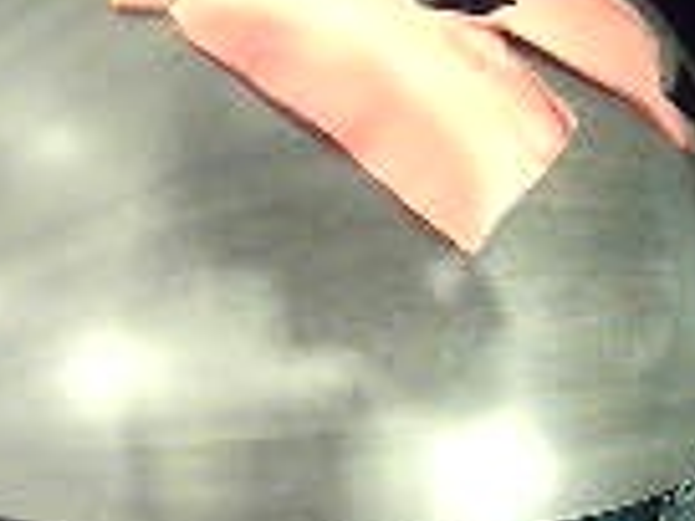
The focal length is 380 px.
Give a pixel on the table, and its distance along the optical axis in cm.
(120,257), 28.5 centimetres
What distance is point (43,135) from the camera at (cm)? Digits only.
29.1
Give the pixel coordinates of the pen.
not in frame
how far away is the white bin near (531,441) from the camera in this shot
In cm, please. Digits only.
white bin not visible
